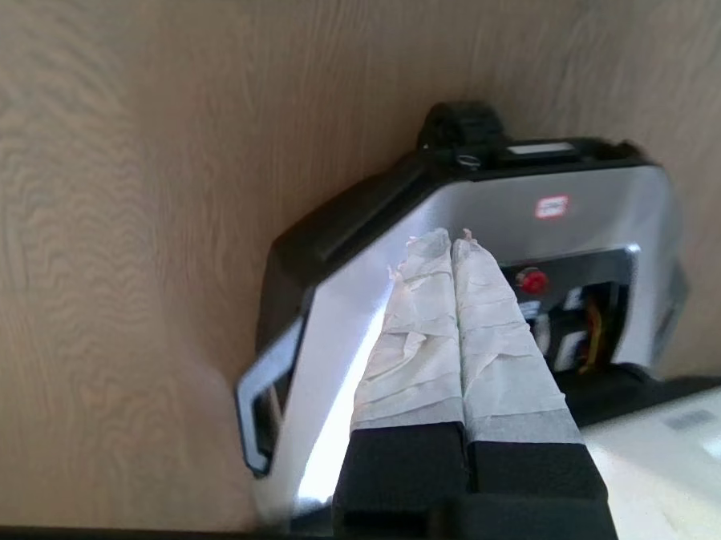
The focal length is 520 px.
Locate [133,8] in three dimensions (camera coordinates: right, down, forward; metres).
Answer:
(-0.215, -0.250, 0.509)

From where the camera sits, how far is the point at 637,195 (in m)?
0.506

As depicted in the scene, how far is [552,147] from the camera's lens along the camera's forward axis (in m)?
0.514

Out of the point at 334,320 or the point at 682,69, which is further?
the point at 682,69

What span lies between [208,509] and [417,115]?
0.717m

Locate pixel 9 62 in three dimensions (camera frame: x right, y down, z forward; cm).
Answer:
(-32.6, -19.3, 50.5)

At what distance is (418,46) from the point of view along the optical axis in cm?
60.8

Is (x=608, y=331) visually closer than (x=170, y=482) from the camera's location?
Yes

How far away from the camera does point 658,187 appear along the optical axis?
504 millimetres

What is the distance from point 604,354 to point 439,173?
1.027ft

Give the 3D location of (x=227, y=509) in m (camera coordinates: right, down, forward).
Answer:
(-0.225, 0.407, 0.894)

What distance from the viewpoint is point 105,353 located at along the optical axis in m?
0.681

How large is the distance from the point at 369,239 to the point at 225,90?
0.791ft

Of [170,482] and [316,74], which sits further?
[170,482]

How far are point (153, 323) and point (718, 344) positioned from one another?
3.841ft

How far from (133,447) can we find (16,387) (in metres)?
0.180

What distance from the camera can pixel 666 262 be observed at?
0.569 m

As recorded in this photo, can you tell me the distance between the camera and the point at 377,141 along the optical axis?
2.132 ft

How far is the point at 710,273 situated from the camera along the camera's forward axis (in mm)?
991

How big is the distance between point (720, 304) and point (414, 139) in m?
0.834

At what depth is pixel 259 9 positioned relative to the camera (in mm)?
540
